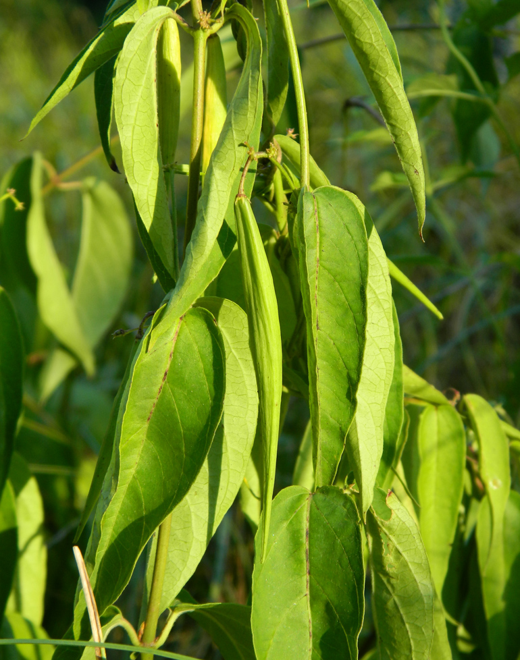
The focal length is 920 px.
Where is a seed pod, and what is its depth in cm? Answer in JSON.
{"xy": [262, 343], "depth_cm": 15.6}
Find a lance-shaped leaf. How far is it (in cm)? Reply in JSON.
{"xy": [157, 451], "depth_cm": 16.5}
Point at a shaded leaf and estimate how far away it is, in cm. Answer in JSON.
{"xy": [373, 368], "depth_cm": 16.6}
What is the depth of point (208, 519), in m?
0.177
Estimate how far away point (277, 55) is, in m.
0.185
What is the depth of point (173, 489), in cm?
16.2
